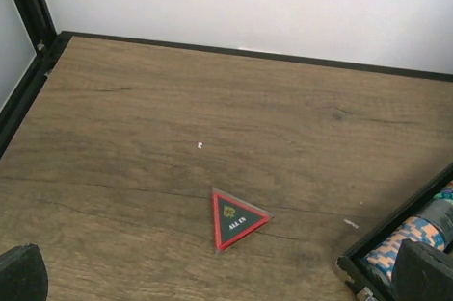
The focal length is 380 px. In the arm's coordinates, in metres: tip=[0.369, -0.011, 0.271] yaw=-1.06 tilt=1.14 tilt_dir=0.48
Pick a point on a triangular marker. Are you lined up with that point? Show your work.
Triangular marker: pixel (238, 217)
Spot straight below the gripper: below the image
Error right in the image ≈ 0.031 m
Error up in the image ≈ 0.142 m
Image right, in the arm's axes = (cos(yaw), sin(yaw)) = (cos(-1.06), sin(-1.06)) = (0.489, -0.872)
Image up, in the arm's axes = (-sin(yaw), cos(yaw)) = (0.872, 0.489)
Move = error right · image right + error up · image up = 0.031 · (0.489, -0.872) + 0.142 · (0.872, 0.489) = (0.139, 0.042) m
Goal = tip + move = (0.369, -0.011) + (0.139, 0.042) = (0.508, 0.031) m
Length of the move = √(0.139² + 0.042²) = 0.145 m
Lined up (within 0.02 m)? 0.145 ≥ 0.02, so no
